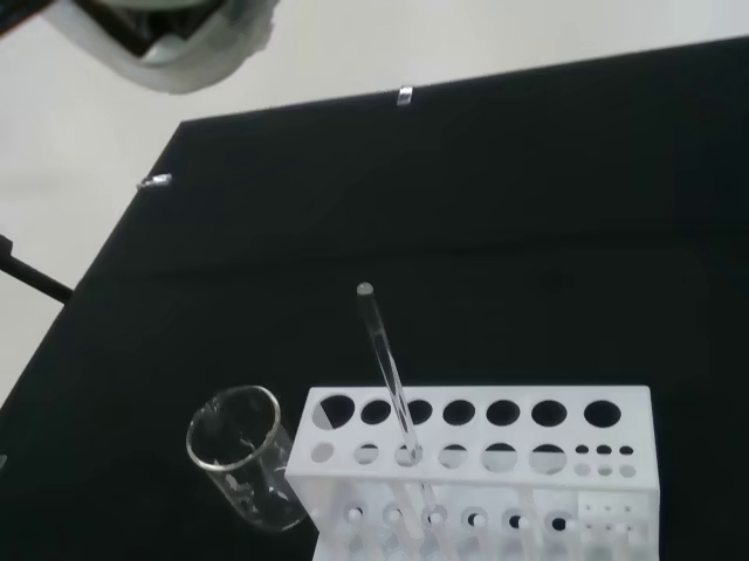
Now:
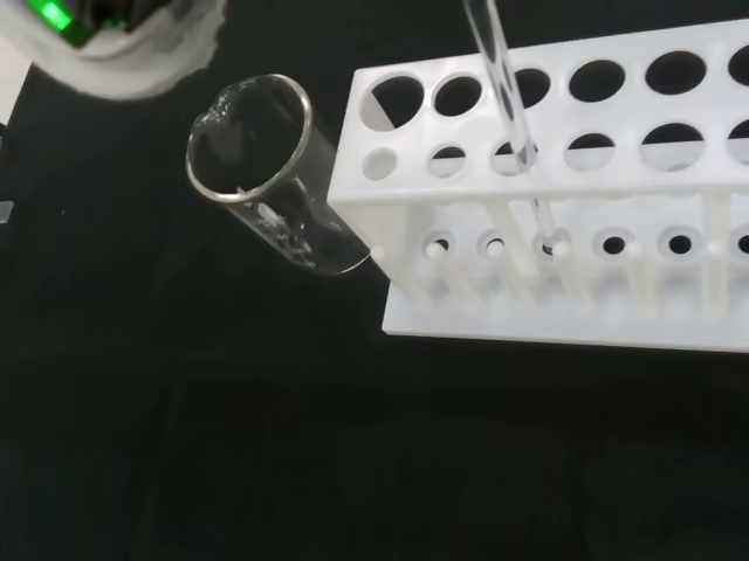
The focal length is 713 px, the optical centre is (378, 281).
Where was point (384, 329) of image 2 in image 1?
out of view
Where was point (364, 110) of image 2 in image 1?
[314, 415]
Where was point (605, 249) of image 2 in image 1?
[469, 522]
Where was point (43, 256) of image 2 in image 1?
[29, 504]
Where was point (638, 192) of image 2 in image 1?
[480, 483]
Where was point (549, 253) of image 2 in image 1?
[430, 521]
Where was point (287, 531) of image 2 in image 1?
out of view
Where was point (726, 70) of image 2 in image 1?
[530, 414]
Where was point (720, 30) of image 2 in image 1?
[528, 391]
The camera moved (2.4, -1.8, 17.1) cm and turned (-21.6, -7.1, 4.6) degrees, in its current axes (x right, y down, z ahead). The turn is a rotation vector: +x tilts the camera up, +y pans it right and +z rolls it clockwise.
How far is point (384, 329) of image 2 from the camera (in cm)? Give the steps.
Same point in image 1: out of view, so can't triangulate
Depth by eye ≈ 37.1 cm
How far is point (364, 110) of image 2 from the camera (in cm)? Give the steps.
Same point in image 1: (314, 415)
Lens distortion: small
With the camera's turn undone = (314, 415) rotated by (21.6, 7.1, -4.6) degrees = (403, 144)
Disparity in x = 403 - 364 = 39 px
Pixels from centre = 403 - 378 = 25 px
Depth = (focal length * move right - pixels from centre * move ahead) / disparity = (713 * 2.4 - 25 * 17.1) / 39 = (1711.2 - 427.5) / 39 = 1283.7 / 39 = 32.9 cm
